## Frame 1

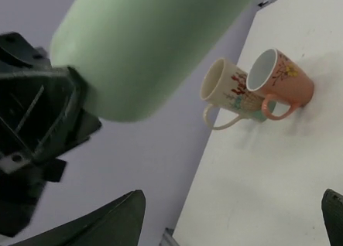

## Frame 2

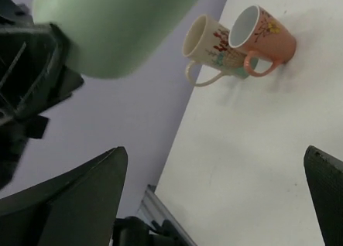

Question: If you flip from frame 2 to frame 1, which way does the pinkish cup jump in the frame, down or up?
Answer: Down.

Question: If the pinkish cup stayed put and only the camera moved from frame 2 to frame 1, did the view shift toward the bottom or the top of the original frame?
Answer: The top.

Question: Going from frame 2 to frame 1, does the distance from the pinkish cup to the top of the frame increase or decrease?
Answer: Increase.

